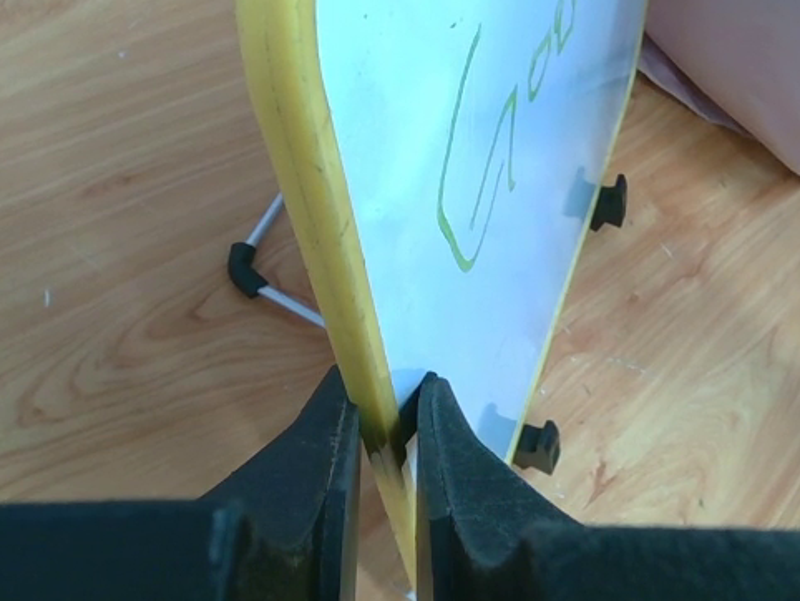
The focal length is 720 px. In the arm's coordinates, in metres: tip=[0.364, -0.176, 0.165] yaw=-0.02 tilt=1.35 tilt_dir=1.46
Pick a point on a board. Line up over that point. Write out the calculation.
Board: at (439, 10)
Spot straight below the gripper: (387, 388)
Error right in the picture ≈ -0.017 m (measured parallel to the ground, though from here the point appears right of the landing spot)
Error up in the picture ≈ 0.038 m
Picture right, in the arm's axes = (cos(yaw), sin(yaw)) = (cos(-0.02), sin(-0.02)) = (1.000, -0.020)
Picture up, in the arm's axes = (-sin(yaw), cos(yaw)) = (0.020, 1.000)
Move = error right · picture right + error up · picture up = -0.017 · (1.000, -0.020) + 0.038 · (0.020, 1.000) = (-0.016, 0.038) m
New position = tip + move = (0.364, -0.176) + (-0.016, 0.038) = (0.348, -0.138) m
Length of the move = √((-0.016)² + 0.038²) = 0.041 m
Already lined up (within 0.02 m)? 0.041 ≥ 0.02, so no
